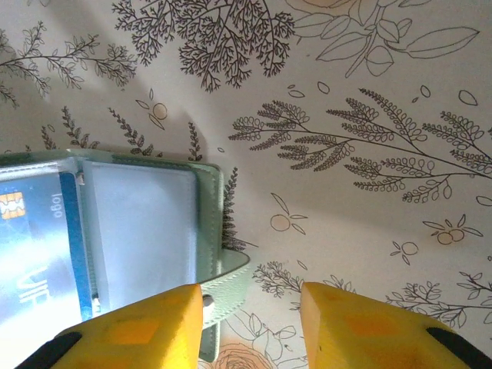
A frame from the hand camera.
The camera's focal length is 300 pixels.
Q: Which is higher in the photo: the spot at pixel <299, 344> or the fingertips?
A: The fingertips
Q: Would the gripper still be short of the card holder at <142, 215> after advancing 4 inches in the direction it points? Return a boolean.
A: False
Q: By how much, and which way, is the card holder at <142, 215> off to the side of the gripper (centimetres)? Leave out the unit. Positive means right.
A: -4.8
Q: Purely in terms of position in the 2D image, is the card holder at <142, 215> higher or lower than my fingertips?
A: Higher
